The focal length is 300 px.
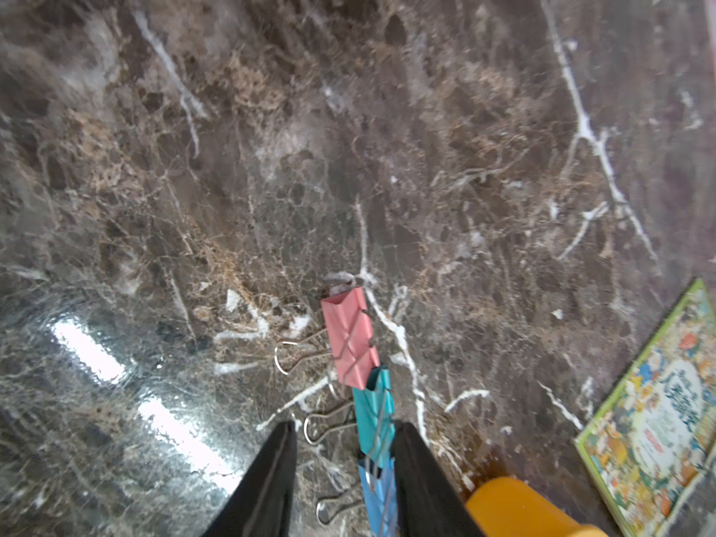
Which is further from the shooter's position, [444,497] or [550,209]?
[550,209]

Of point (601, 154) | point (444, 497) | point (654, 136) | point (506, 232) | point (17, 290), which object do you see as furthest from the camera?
point (654, 136)

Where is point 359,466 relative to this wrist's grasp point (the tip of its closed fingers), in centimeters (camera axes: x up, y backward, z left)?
(-7.2, -10.3, -0.4)

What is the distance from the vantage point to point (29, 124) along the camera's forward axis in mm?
121

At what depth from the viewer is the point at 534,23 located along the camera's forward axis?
0.221m

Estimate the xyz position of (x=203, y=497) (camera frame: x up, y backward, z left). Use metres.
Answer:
(-0.120, -0.165, 0.087)

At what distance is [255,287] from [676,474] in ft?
1.638

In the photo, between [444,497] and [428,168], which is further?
[428,168]

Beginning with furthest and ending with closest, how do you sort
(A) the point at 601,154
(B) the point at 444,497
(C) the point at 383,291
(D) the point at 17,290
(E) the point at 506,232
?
(A) the point at 601,154 → (E) the point at 506,232 → (C) the point at 383,291 → (D) the point at 17,290 → (B) the point at 444,497

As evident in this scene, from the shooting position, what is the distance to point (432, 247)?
8.16 inches

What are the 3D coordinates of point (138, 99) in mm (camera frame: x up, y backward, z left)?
(74, -134, 102)

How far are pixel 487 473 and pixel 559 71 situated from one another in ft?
0.991

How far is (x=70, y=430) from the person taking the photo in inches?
5.40

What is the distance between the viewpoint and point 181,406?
15.5 centimetres

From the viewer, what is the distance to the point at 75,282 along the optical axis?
0.132m

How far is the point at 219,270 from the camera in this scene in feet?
0.511

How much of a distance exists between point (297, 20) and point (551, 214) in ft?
0.734

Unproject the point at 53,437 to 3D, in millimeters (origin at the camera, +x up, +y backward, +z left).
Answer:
(-75, -135, 144)

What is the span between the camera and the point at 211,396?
16.1 centimetres

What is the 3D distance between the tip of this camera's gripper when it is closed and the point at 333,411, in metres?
0.101

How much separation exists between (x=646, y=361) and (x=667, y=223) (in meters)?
0.132

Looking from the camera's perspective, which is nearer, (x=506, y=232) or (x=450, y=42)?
(x=450, y=42)

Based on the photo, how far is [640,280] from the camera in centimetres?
30.7

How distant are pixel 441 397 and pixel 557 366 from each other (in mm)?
123

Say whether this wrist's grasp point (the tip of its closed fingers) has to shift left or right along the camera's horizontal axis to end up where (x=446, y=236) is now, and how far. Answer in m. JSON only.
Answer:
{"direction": "right", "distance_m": 0.065}

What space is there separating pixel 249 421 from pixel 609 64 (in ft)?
1.217

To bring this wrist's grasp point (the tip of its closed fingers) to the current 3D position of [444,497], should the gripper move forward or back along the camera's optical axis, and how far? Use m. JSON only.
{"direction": "back", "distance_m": 0.029}
